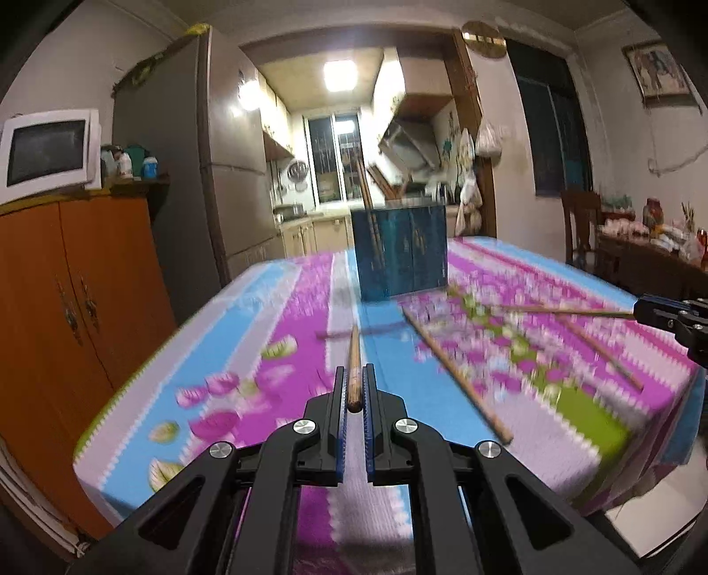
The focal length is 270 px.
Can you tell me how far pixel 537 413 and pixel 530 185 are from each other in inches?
73.06

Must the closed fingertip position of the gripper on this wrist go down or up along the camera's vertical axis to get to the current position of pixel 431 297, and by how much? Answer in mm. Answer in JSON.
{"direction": "up", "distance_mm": 40}

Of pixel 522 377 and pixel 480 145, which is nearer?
pixel 522 377

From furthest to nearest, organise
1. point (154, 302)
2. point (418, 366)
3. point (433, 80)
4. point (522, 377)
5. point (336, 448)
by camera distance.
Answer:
point (433, 80) > point (154, 302) > point (418, 366) > point (522, 377) > point (336, 448)

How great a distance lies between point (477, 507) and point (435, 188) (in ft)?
8.390

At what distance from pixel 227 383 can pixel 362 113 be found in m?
3.999

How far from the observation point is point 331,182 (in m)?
3.580

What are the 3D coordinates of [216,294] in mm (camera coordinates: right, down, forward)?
(-522, -26, 951)

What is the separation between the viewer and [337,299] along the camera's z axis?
1.453ft

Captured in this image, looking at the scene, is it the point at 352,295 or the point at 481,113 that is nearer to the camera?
the point at 352,295

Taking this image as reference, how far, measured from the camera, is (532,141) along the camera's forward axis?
4.397ft

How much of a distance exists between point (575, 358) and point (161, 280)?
1.139 m

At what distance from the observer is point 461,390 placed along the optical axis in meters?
0.205

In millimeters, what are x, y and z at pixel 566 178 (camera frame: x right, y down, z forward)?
(1678, -968, 1480)

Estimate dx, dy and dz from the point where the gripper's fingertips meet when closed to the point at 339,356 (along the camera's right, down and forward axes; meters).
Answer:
(-0.014, 0.023, 0.151)

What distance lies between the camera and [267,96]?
2.050 m

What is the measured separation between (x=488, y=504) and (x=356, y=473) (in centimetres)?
12.0

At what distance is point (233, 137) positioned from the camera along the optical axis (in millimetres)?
914

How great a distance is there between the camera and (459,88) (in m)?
1.343

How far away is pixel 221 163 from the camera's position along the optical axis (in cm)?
84.5

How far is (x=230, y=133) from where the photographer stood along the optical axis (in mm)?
886

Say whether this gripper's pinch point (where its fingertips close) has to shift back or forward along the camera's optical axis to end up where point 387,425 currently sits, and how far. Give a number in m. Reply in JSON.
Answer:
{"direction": "back", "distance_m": 0.047}

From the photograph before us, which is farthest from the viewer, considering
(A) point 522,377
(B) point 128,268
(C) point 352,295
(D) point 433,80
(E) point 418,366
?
(D) point 433,80

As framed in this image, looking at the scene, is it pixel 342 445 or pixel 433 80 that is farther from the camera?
pixel 433 80

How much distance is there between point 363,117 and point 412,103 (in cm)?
188.1

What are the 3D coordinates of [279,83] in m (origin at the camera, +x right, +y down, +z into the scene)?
(-0.768, -2.281, 2.098)

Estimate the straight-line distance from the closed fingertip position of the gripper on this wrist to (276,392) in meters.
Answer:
0.135
